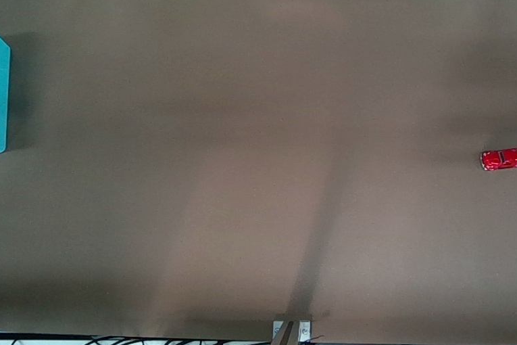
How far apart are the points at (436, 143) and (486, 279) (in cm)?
33.0
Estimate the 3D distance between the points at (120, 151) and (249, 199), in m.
0.343
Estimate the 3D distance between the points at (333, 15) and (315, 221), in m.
0.559
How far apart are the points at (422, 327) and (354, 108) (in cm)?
53.0
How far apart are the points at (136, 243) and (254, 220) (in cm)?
27.6
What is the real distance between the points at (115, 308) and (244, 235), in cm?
32.1
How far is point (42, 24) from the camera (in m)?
1.208
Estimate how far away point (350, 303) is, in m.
0.978
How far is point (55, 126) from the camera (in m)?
1.113
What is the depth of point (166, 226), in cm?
103.1
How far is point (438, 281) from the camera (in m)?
0.996
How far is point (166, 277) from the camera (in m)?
0.996
